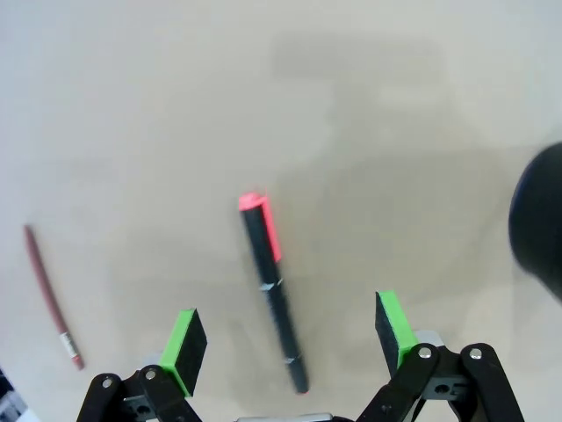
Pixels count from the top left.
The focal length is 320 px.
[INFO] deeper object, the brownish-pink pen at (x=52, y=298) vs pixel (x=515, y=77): the brownish-pink pen at (x=52, y=298)
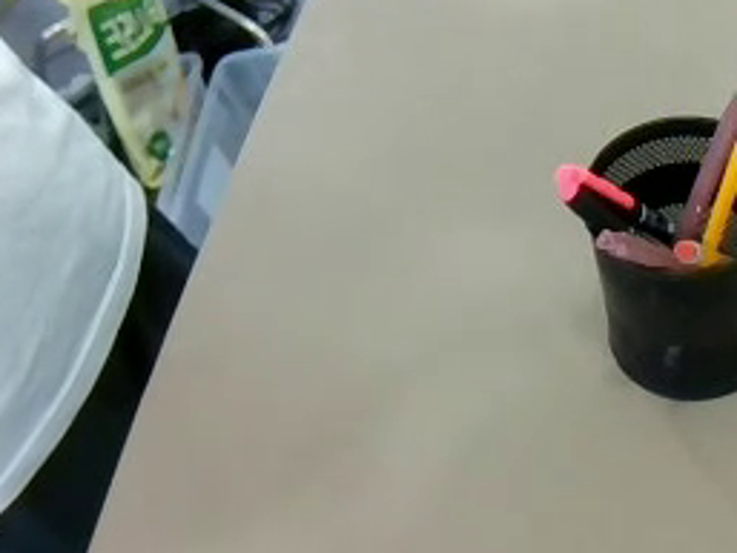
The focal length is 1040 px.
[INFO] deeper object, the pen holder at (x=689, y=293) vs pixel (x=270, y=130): pixel (x=270, y=130)
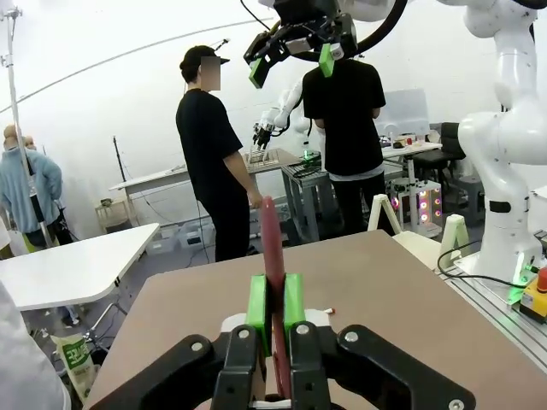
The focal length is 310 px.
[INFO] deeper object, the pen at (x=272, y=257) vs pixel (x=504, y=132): pixel (x=504, y=132)
